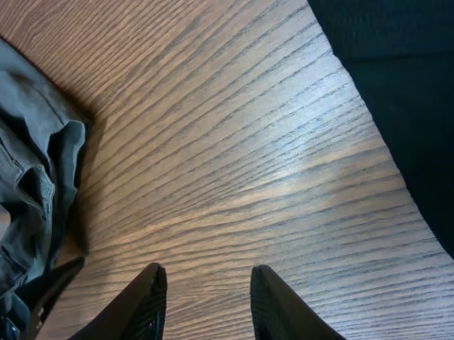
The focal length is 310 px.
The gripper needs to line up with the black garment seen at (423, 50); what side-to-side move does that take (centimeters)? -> Right 9.5 centimeters.
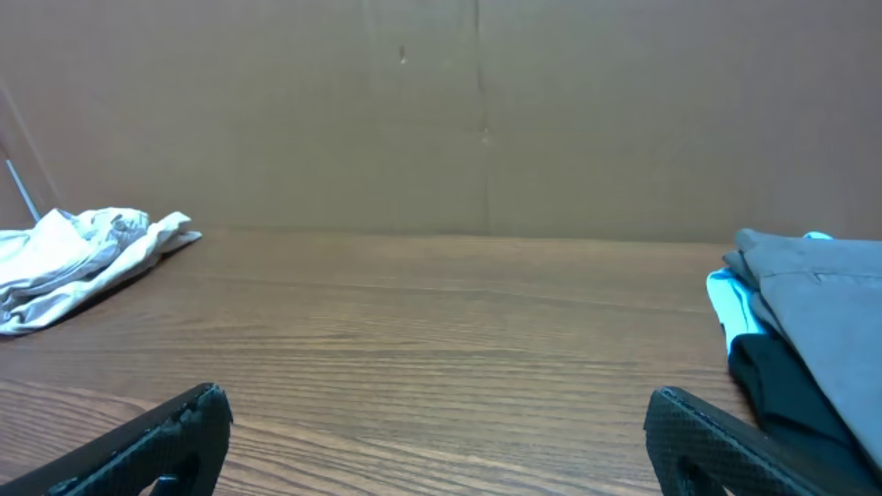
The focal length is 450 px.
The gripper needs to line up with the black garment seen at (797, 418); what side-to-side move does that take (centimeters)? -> Right 22.6 centimeters.
